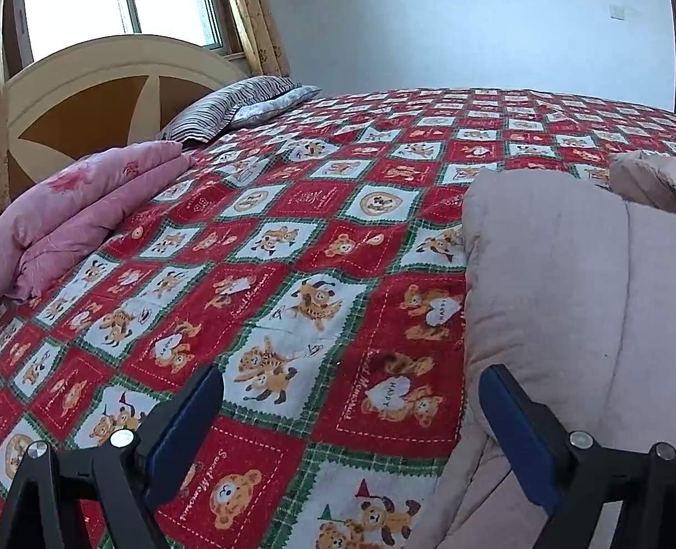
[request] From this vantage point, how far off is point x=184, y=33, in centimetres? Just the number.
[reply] 132.6
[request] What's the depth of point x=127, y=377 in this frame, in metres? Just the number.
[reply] 0.246
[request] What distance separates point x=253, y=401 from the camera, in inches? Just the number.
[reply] 8.6
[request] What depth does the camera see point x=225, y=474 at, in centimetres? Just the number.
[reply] 17.5
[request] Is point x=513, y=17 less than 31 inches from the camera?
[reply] no
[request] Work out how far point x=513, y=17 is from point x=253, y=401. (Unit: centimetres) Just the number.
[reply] 222.1
